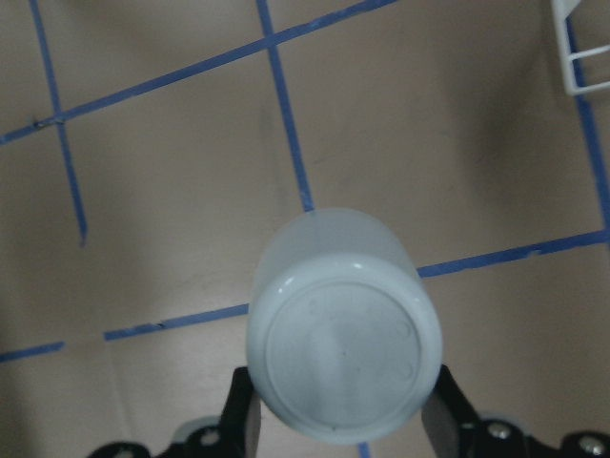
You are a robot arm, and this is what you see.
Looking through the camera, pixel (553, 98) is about 356 millimetres away.
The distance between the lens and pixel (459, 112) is 373 millimetres.
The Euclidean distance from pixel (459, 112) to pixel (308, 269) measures 300 millimetres.
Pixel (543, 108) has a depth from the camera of 358 millimetres.
